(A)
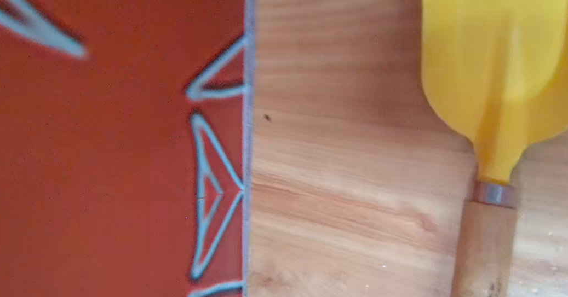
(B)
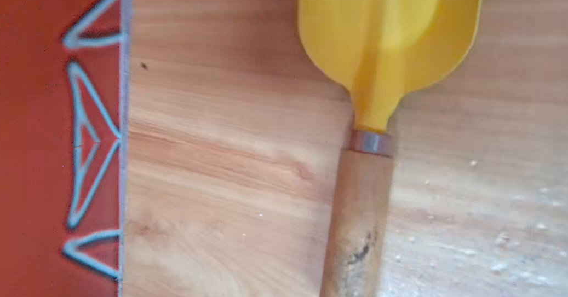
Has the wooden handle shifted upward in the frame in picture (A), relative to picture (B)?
No
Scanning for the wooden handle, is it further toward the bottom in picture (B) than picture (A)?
No
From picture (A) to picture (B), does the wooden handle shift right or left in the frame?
Left
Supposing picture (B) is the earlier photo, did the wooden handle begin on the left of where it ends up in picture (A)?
Yes
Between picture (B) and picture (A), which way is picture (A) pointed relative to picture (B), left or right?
Left
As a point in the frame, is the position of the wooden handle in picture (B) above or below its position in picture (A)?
Above
